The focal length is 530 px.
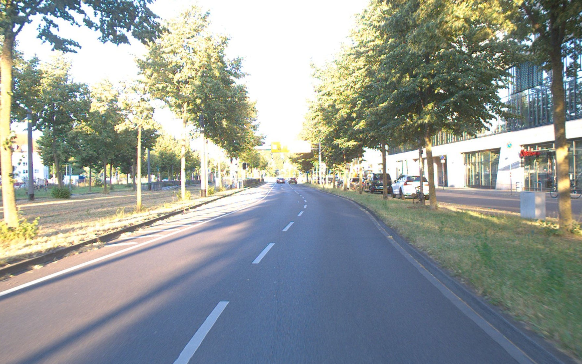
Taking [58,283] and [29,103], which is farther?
[29,103]

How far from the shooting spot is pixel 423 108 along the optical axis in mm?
20444

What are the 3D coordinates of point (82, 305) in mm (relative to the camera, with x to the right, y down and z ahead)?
(-2432, 1373, 6242)

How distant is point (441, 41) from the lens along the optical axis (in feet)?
38.3

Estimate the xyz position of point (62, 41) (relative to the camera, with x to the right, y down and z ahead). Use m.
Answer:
(-4.97, -2.92, 11.61)

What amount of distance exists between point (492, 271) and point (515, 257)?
1287 millimetres

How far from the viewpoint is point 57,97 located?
38.4 metres

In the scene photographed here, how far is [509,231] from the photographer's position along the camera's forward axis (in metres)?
11.3

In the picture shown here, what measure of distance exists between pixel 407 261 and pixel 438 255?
2.04 feet

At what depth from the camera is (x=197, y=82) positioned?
2933cm

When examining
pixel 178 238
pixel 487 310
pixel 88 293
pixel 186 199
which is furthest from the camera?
pixel 186 199

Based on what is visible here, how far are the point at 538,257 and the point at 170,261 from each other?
6.02m

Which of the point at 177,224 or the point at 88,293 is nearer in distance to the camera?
the point at 88,293

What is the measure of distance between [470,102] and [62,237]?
15396mm

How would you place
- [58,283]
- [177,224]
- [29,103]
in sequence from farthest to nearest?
[29,103] → [177,224] → [58,283]

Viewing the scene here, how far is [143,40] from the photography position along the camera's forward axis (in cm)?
1281

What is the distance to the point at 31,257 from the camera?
904 cm

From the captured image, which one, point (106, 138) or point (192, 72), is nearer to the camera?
point (192, 72)

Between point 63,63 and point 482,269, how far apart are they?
40586 millimetres

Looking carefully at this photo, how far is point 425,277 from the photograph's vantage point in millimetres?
7915

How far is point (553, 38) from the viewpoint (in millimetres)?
11591

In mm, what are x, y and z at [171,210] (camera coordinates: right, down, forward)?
(-4735, 1085, 20975)

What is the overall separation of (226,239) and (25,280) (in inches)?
214
